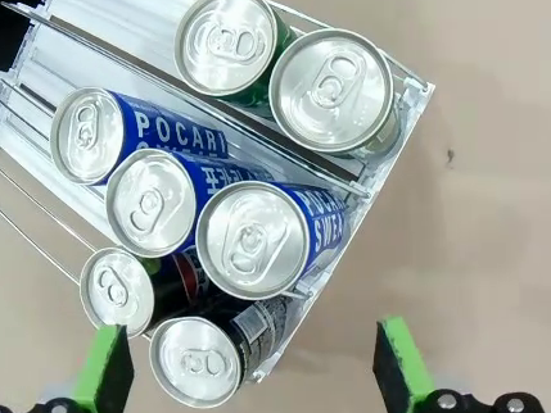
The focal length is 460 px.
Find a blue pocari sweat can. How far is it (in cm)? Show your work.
Location: (265, 234)
Endpoints: (271, 182), (271, 296)
Span in pixels = 296 - 182 = 114 px
True span: about 5.0 cm
Distance = focal length * true span / span in pixels = 460 * 5.0 / 114 = 20.2 cm
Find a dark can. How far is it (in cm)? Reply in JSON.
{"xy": [204, 355], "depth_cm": 22.4}
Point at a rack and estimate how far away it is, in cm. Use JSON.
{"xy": [116, 0], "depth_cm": 38.7}
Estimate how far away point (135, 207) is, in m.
0.219
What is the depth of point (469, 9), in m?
0.293
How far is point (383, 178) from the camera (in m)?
0.313
